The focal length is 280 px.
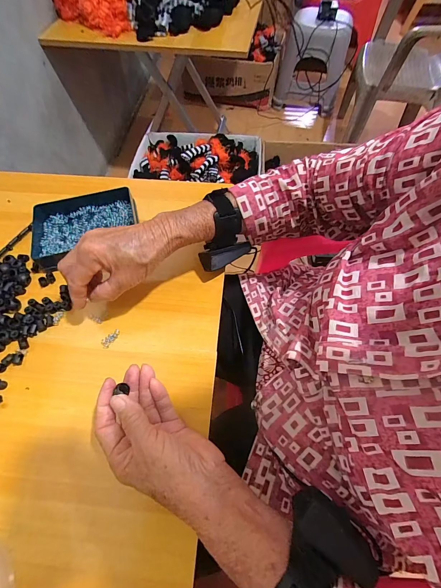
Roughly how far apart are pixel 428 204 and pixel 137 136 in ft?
5.191

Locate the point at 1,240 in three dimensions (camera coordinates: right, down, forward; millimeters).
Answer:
(-340, -84, 436)

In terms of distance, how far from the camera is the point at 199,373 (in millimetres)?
338

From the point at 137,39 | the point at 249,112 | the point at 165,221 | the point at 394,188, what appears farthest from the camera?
the point at 249,112

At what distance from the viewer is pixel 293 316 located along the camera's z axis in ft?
1.160

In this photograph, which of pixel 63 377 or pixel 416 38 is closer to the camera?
pixel 63 377

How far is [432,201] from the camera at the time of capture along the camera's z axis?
0.218m

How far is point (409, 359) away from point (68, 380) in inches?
13.76

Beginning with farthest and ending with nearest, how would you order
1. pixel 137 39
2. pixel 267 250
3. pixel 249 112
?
pixel 249 112, pixel 137 39, pixel 267 250

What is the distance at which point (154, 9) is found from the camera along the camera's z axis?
77.4cm

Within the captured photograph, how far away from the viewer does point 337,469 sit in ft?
0.936

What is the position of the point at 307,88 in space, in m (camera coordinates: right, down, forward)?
(0.432, -1.024, 1.394)

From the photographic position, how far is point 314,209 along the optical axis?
0.360 metres

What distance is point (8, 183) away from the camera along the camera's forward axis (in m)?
0.495

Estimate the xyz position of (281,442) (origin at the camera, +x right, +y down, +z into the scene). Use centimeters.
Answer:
(6.7, 16.2, 31.2)

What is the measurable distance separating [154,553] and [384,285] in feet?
1.047

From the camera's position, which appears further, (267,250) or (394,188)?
(267,250)

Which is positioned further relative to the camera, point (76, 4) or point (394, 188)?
point (76, 4)

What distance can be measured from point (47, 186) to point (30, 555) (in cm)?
50.0

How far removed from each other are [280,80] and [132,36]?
3.022 ft

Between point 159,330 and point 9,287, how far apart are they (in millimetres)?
216

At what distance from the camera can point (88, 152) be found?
106.1 cm

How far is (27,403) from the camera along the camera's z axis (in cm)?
32.4
